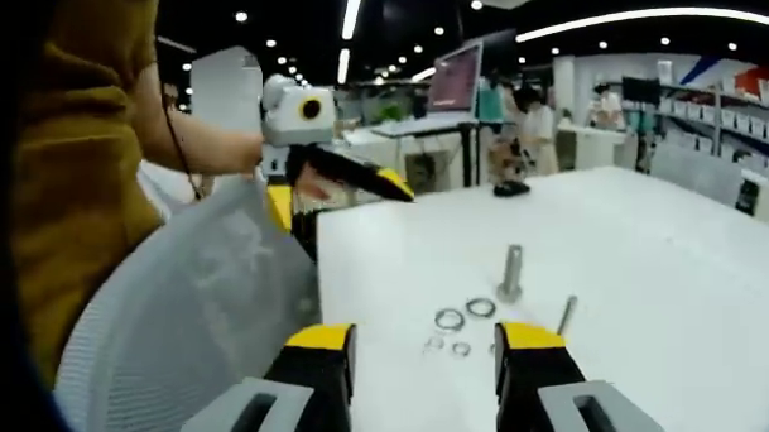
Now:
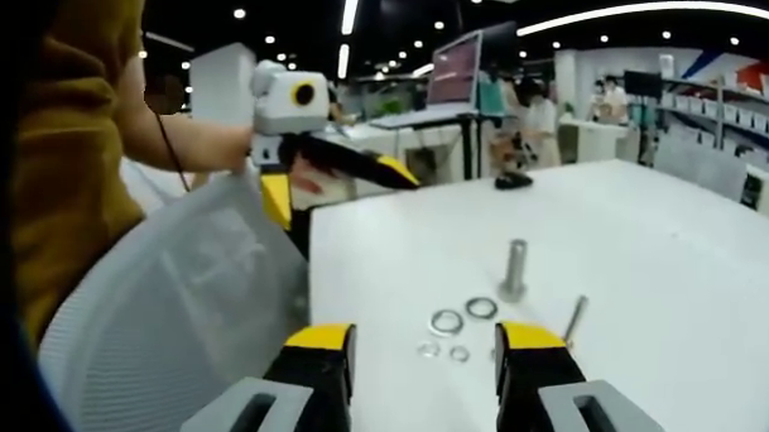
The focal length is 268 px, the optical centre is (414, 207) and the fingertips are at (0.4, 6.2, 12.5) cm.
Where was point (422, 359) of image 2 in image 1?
[425, 355]
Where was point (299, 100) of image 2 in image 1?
[307, 114]
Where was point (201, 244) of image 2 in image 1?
[205, 248]
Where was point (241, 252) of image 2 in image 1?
[246, 254]
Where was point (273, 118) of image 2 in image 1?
[282, 130]
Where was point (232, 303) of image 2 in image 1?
[238, 304]
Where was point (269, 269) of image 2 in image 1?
[275, 272]
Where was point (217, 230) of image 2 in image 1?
[228, 234]
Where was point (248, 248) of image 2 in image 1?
[252, 251]
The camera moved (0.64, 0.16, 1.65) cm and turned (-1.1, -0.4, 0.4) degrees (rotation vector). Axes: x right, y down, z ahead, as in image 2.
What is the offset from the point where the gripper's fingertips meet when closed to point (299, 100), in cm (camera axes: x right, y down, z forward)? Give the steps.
In image 1: (307, 114)
Lens distortion: too large to triangulate
Estimated depth ≈ 23.6 cm
Right of the camera ≈ -11.5 cm
Down from the camera ≈ -10.8 cm
From the fingertips = (right, down, depth) - fingertips = (-11.5, -10.8, 23.6) - (0.4, 6.2, 12.5) = (-11.9, -17.0, 11.1) cm
Between the fingers? no
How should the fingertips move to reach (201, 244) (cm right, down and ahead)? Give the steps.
In image 1: (205, 248)
Lens distortion: too large to triangulate
Estimated depth ≈ 20.3 cm
Right of the camera ≈ -21.3 cm
Down from the camera ≈ 3.7 cm
From the fingertips = (right, down, depth) - fingertips = (-21.3, 3.7, 20.3) - (0.4, 6.2, 12.5) = (-21.7, -2.5, 7.8) cm
Between the fingers? no
